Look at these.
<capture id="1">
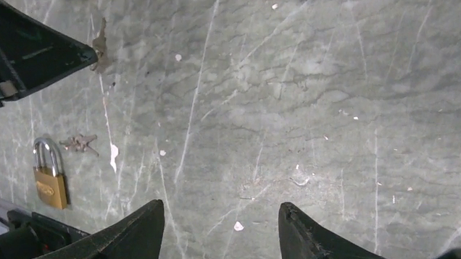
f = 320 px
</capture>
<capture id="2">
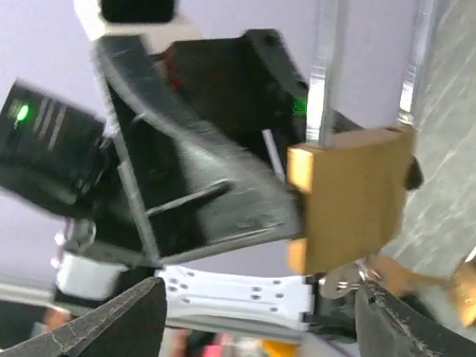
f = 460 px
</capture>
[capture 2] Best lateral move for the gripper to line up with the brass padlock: right.
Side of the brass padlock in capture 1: left.
